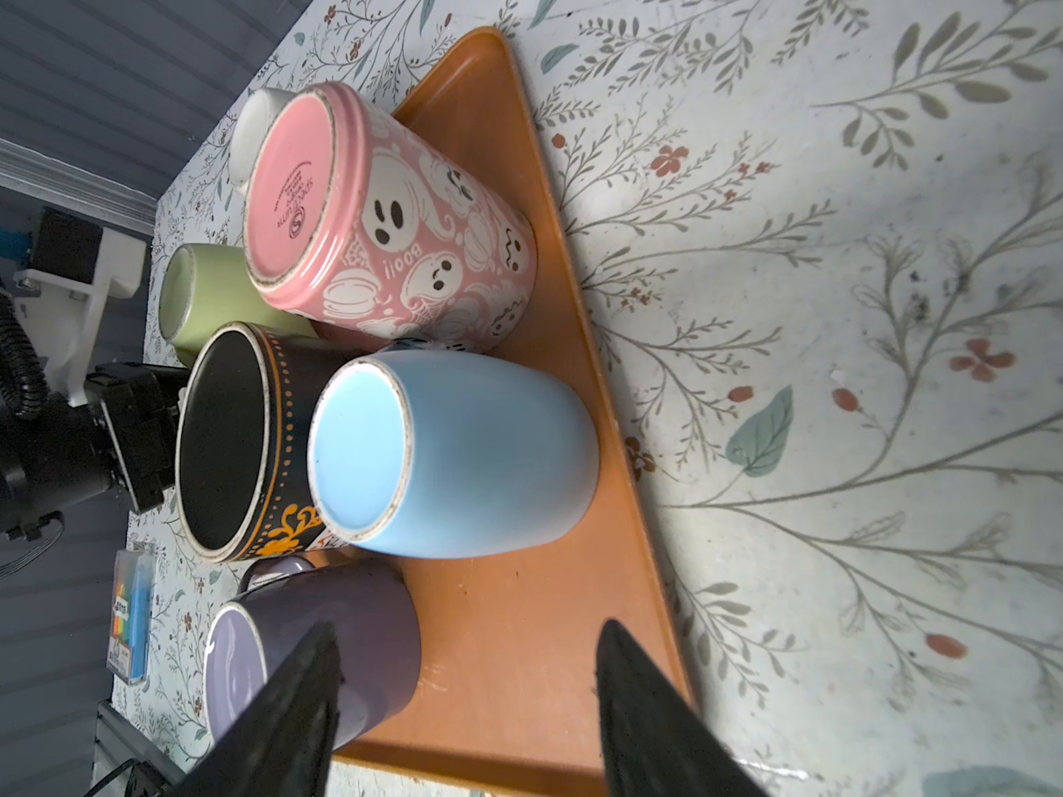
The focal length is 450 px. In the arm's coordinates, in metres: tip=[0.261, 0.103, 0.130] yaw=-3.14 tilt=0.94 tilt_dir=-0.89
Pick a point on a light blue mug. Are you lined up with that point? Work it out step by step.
Light blue mug: pixel (453, 443)
Where the gripper would land if lowered straight down: (646, 570)
Offset right in the picture ≈ -0.028 m
Offset up in the picture ≈ 0.043 m
Picture right, in the arm's axes = (cos(yaw), sin(yaw)) = (cos(-3.14), sin(-3.14)) = (-1.000, -0.002)
Picture up, in the arm's axes = (-sin(yaw), cos(yaw)) = (0.002, -1.000)
Move = offset right × picture right + offset up × picture up = -0.028 × (-1.000, -0.002) + 0.043 × (0.002, -1.000) = (0.028, -0.043) m
Target = tip + move = (0.261, 0.103) + (0.028, -0.043) = (0.289, 0.060) m
Length of the move = √(0.028² + (-0.043)²) = 0.051 m
Lined up (within 0.02 m)? 0.051 ≥ 0.02, so no
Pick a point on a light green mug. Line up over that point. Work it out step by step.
Light green mug: pixel (209, 294)
Where the gripper would land if lowered straight down: (646, 570)
Offset right in the picture ≈ -0.214 m
Offset up in the picture ≈ 0.138 m
Picture right, in the arm's axes = (cos(yaw), sin(yaw)) = (cos(-3.14), sin(-3.14)) = (-1.000, -0.002)
Picture up, in the arm's axes = (-sin(yaw), cos(yaw)) = (0.002, -1.000)
Move = offset right × picture right + offset up × picture up = -0.214 × (-1.000, -0.002) + 0.138 × (0.002, -1.000) = (0.214, -0.138) m
Target = tip + move = (0.261, 0.103) + (0.214, -0.138) = (0.475, -0.035) m
Length of the move = √(0.214² + (-0.138)²) = 0.255 m
Lined up before the move (within 0.02 m)? 0.255 ≥ 0.02, so no
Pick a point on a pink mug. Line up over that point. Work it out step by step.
Pink mug: pixel (386, 247)
Where the gripper would land if lowered straight down: (646, 570)
Offset right in the picture ≈ -0.054 m
Offset up in the picture ≈ 0.113 m
Picture right, in the arm's axes = (cos(yaw), sin(yaw)) = (cos(-3.14), sin(-3.14)) = (-1.000, -0.002)
Picture up, in the arm's axes = (-sin(yaw), cos(yaw)) = (0.002, -1.000)
Move = offset right × picture right + offset up × picture up = -0.054 × (-1.000, -0.002) + 0.113 × (0.002, -1.000) = (0.054, -0.113) m
Target = tip + move = (0.261, 0.103) + (0.054, -0.113) = (0.315, -0.010) m
Length of the move = √(0.054² + (-0.113)²) = 0.125 m
Lined up before the move (within 0.02 m)? 0.125 ≥ 0.02, so no
